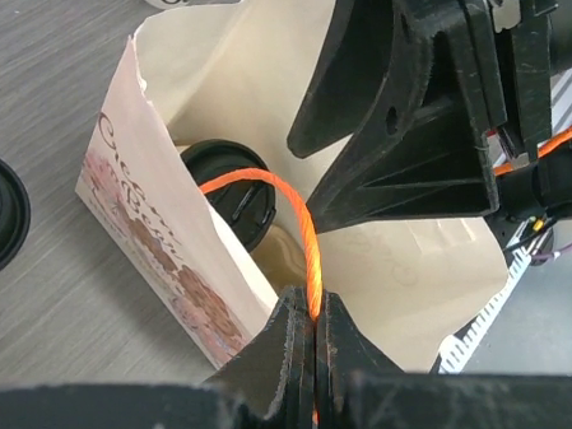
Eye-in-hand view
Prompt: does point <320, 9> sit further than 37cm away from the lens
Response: Nope.

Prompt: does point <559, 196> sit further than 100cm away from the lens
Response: Nope.

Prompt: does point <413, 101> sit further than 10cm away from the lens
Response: Yep.

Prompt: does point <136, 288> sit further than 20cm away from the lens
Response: Yep.

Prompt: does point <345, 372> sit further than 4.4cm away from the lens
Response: Yep.

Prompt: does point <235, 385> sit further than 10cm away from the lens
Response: Nope.

